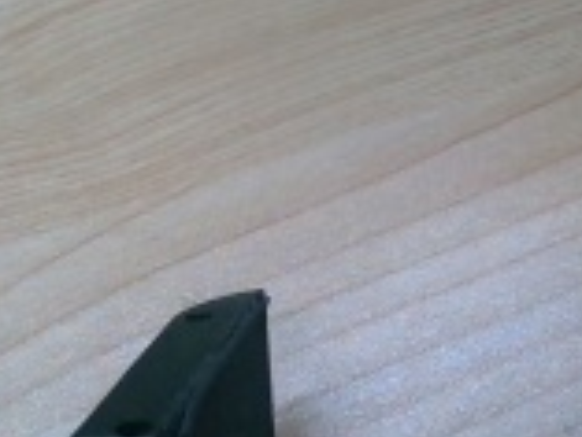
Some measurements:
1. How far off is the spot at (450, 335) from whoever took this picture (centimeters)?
14 centimeters
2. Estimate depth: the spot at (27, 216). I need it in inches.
7 inches
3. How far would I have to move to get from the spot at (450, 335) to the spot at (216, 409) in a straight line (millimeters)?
70 millimeters
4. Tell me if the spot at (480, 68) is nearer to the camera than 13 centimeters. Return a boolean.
false
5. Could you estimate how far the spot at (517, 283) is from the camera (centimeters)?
15 centimeters
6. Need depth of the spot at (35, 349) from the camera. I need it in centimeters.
15 centimeters
